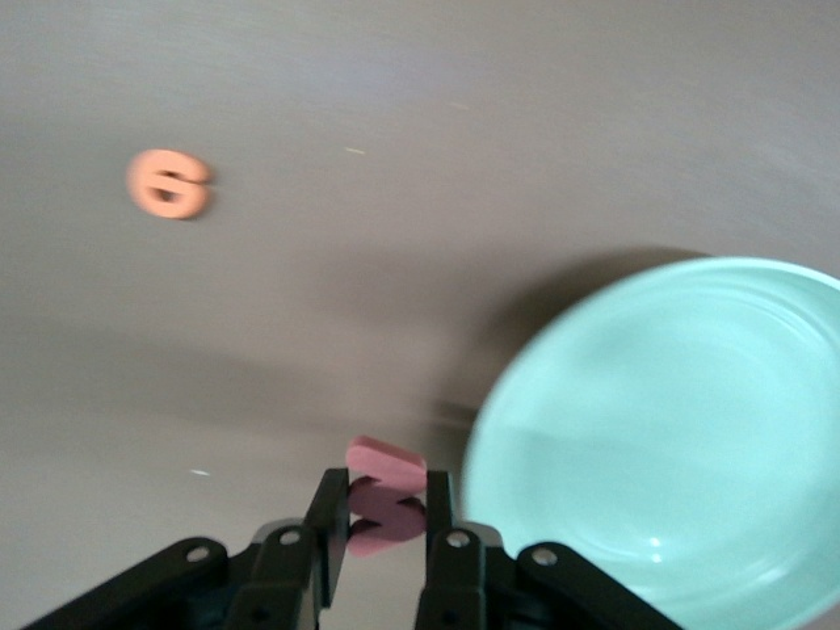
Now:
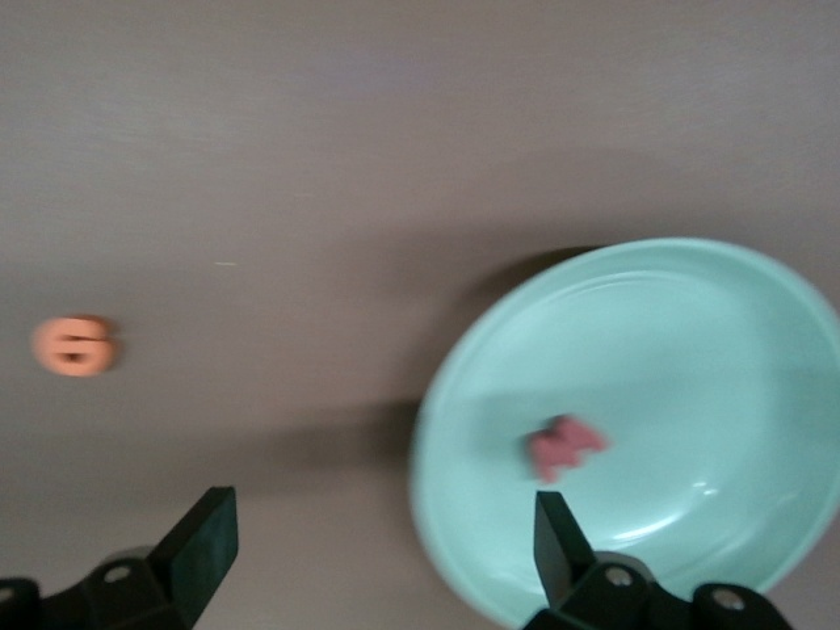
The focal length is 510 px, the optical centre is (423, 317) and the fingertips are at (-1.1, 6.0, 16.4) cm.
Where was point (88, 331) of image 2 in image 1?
[191, 172]
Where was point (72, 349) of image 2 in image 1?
[169, 186]
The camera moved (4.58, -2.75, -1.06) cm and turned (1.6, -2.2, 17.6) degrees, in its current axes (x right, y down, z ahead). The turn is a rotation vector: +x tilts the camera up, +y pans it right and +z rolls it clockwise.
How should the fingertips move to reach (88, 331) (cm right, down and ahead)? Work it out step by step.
Same point in image 1: (191, 172)
Lens distortion: small
Without the rotation = (191, 172) rotated by (-1.6, 2.2, -17.6) degrees = (185, 261)
Shift in x = 185 - 88 = 97 px
Pixels from centre = 185 - 423 = -238 px
Depth = (focal length * move right - pixels from centre * move ahead) / shift = (510 * 4.58 - (-238) * (-1.06)) / 97 = (2335.8 - 252.28) / 97 = 2083.52 / 97 = 21.5 cm
Right of the camera ~ -14.3 cm
Down from the camera ~ 0.6 cm
From the fingertips = (right, down, depth) - fingertips = (-14.3, 0.6, 21.5) - (-1.1, 6.0, 16.4) = (-13.2, -5.4, 5.1) cm
Between the fingers? no
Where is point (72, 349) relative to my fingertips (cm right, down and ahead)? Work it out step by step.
Same point in image 1: (169, 186)
Lens distortion: small
Without the rotation = (169, 186) rotated by (-1.6, 2.2, -17.6) degrees = (169, 281)
Shift in x = 169 - 72 = 97 px
Pixels from centre = 169 - 423 = -254 px
Depth = (focal length * move right - pixels from centre * move ahead) / shift = (510 * 4.58 - (-254) * (-1.06)) / 97 = (2335.8 - 269.24) / 97 = 2066.56 / 97 = 21.3 cm
Right of the camera ~ -14.8 cm
Down from the camera ~ 1.4 cm
From the fingertips = (right, down, depth) - fingertips = (-14.8, 1.4, 21.3) - (-1.1, 6.0, 16.4) = (-13.7, -4.6, 4.9) cm
Between the fingers? no
